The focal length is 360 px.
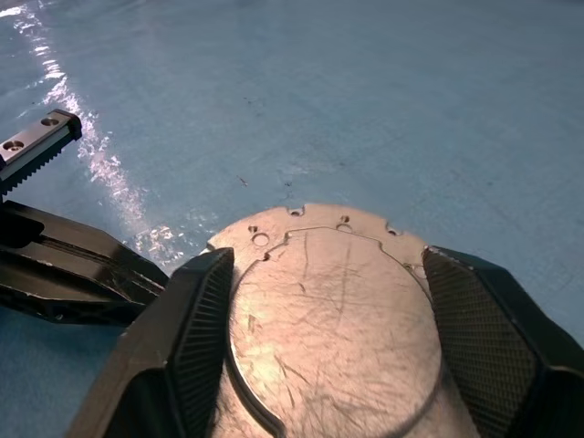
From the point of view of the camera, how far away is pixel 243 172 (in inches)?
8.43

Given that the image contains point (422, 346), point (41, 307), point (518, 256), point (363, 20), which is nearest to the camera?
point (422, 346)

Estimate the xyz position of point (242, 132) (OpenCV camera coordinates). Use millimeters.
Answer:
(-31, -59, 242)

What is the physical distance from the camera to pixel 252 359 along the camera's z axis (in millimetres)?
85

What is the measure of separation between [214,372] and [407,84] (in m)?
0.265

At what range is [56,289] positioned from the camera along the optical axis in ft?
0.389

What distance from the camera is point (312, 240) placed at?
0.111m

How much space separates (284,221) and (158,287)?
50mm

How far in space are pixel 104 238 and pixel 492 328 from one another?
128 millimetres

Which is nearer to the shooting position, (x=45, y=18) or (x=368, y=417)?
(x=368, y=417)

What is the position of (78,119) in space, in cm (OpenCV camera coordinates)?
(-9.1, -4.3, 15.3)

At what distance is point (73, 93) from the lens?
292 millimetres

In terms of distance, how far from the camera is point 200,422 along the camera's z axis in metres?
0.072

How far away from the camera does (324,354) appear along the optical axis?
8.5 cm

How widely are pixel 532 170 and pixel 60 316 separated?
0.244 metres

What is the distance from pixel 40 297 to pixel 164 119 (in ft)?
0.567

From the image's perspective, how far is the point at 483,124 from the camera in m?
0.238

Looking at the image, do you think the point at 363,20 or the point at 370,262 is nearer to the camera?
the point at 370,262

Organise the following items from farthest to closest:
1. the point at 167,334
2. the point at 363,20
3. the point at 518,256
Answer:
the point at 363,20 > the point at 518,256 > the point at 167,334

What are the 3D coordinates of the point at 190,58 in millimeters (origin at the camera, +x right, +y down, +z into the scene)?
(-90, -147, 326)

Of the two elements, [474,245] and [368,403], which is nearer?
[368,403]

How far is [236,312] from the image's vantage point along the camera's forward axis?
95 millimetres
